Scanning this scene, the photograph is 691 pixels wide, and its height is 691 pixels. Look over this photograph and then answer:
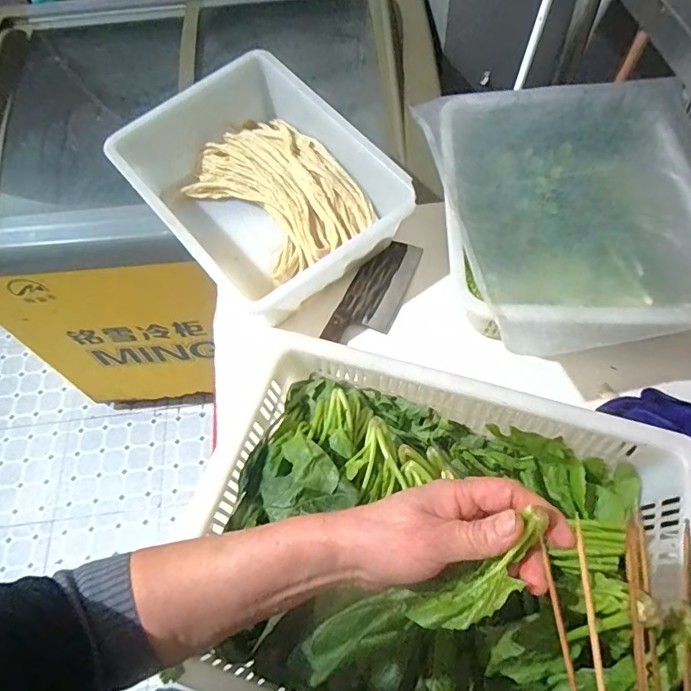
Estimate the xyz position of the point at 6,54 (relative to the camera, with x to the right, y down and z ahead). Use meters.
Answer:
(-0.684, -0.587, 1.034)

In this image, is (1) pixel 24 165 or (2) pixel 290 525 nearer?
(2) pixel 290 525

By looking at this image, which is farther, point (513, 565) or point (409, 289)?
point (409, 289)

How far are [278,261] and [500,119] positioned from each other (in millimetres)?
427

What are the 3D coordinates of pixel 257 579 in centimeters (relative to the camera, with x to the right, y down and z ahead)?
(-5.8, 15.5, 34.1)

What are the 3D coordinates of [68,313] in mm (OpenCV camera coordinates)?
(-587, -67, 1086)

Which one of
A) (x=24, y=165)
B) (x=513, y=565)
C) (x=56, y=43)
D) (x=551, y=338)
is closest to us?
(x=513, y=565)

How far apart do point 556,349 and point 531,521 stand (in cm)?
36.9

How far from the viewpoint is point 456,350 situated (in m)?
0.760

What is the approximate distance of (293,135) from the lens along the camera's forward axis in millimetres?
861

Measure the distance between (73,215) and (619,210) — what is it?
91.6 centimetres

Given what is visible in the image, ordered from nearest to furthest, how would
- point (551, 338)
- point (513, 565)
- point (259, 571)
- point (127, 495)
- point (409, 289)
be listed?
1. point (513, 565)
2. point (259, 571)
3. point (551, 338)
4. point (409, 289)
5. point (127, 495)

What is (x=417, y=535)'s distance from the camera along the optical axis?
30.7 cm

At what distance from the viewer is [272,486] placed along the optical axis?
1.824ft

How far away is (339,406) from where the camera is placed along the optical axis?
0.603 meters

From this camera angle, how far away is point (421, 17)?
1029 mm

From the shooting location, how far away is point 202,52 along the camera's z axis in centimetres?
104.6

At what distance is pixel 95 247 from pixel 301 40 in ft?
2.095

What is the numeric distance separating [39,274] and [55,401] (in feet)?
2.345

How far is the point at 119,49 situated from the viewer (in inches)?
45.41

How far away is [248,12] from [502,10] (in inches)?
20.83

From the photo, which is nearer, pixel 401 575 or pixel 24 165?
pixel 401 575

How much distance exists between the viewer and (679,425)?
0.638 metres
